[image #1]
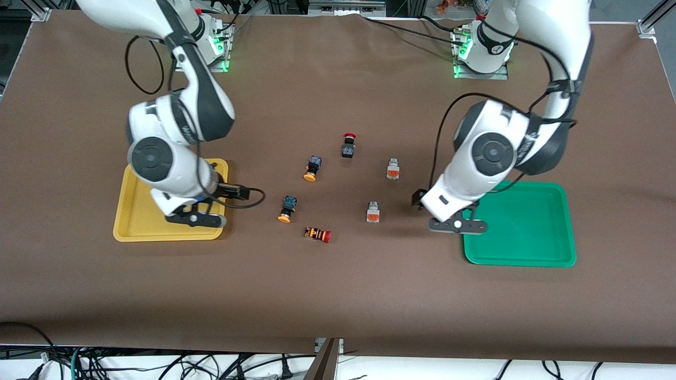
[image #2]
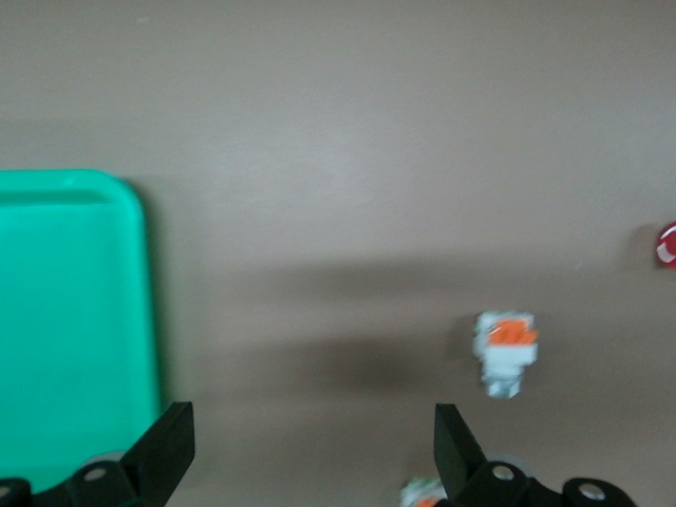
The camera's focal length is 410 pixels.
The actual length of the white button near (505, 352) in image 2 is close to 3 inches.
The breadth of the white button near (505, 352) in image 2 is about 2 inches.
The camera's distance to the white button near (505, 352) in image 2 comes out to 12 inches.
